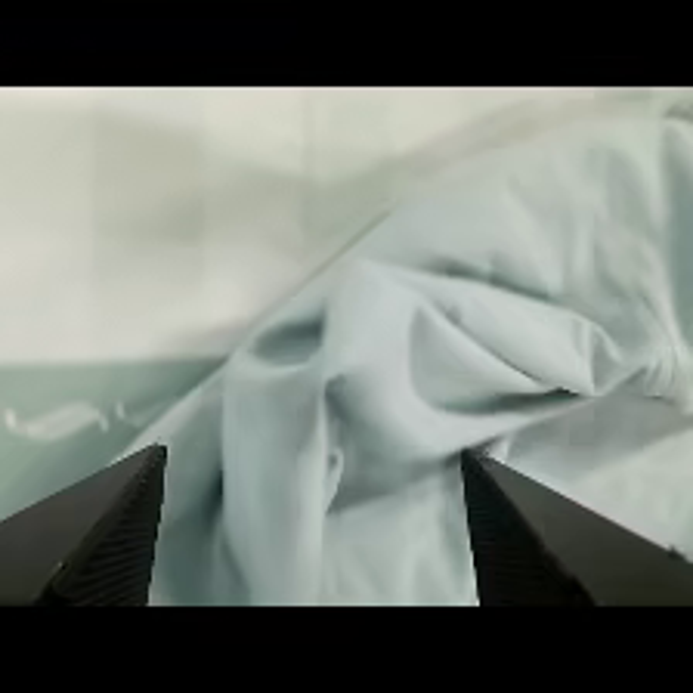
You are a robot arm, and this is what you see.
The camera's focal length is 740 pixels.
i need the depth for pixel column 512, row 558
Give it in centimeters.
10 centimeters
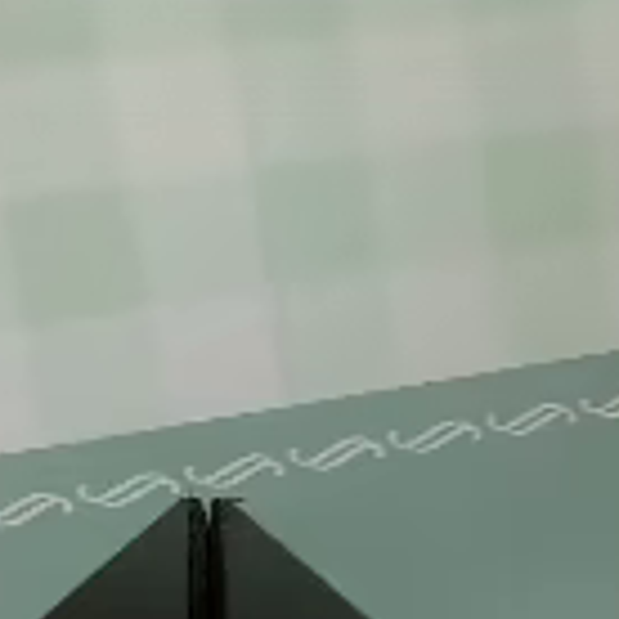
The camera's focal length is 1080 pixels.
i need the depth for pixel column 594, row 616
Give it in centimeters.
39 centimeters
